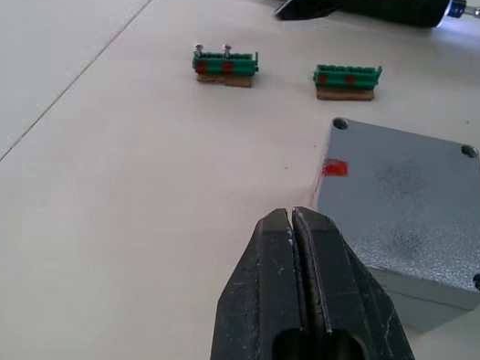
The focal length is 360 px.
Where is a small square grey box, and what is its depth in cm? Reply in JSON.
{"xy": [402, 194], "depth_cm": 14.0}
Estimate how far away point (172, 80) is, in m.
0.25
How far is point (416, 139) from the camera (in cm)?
15.7
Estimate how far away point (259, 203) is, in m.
0.19
